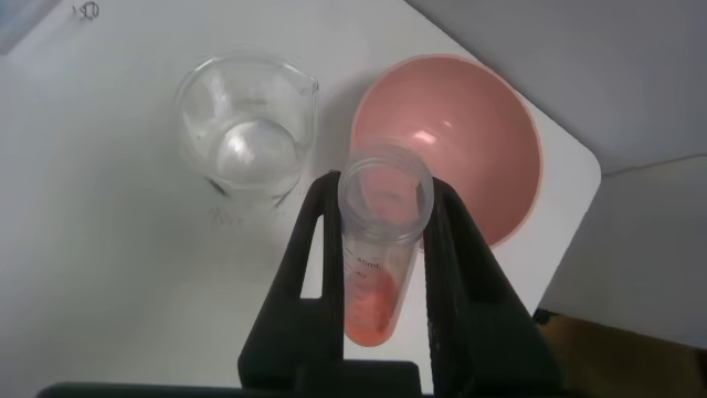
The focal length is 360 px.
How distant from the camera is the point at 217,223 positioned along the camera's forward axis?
28.7 centimetres

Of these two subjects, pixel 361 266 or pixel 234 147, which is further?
pixel 234 147

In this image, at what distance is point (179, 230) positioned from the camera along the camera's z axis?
28.1 cm

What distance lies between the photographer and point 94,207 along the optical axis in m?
0.270

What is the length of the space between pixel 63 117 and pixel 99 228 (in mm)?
90

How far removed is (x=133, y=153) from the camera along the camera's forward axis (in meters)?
0.280

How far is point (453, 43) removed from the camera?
0.350 meters

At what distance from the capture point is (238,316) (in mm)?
283

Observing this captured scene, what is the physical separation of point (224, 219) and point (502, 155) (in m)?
0.234

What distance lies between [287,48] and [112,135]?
16.0 centimetres

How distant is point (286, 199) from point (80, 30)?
211 millimetres

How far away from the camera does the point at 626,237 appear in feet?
1.456

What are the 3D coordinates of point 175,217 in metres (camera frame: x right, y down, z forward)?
(-0.139, 0.011, 0.282)

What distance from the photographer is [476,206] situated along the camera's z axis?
30.7cm

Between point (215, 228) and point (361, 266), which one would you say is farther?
point (215, 228)

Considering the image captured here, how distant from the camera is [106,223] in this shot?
0.271m

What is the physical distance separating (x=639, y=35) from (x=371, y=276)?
0.273 meters

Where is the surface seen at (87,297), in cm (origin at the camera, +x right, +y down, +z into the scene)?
(-19.5, 7.0, 26.3)

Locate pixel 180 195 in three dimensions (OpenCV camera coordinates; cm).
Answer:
(-13.5, -0.6, 28.4)

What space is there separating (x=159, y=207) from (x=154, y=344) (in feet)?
0.341

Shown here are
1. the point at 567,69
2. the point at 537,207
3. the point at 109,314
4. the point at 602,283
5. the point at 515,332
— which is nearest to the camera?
the point at 515,332

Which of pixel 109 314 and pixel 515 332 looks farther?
pixel 109 314

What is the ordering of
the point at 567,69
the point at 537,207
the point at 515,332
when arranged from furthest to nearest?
the point at 537,207
the point at 567,69
the point at 515,332
